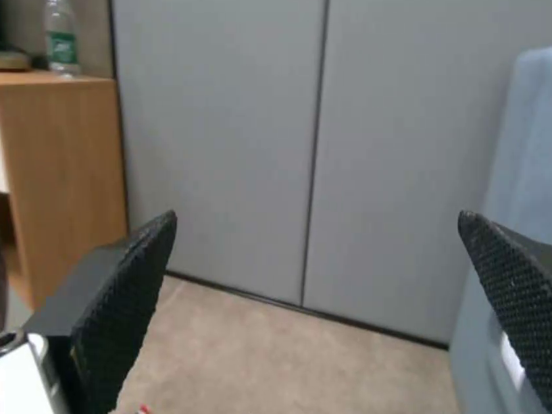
Input: How far back from the lens is point [281, 214], in centimeters? Round it. Format: JSON
Output: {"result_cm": 83}
Input: Compute the depth of point [276, 209] in camera coordinates. I need it in centimeters. Round it. Format: JSON
Output: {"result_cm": 83}
Input: For point [312, 31] and point [100, 126], whose distance to the camera is larger? Format: JSON
Output: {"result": "point [100, 126]"}
Input: Give me the depth of point [18, 277]. I need it in centimeters. Round it. Format: JSON
Output: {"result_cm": 82}
Input: Farther one, point [335, 130] or point [247, 308]? Format: JSON
Output: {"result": "point [247, 308]"}
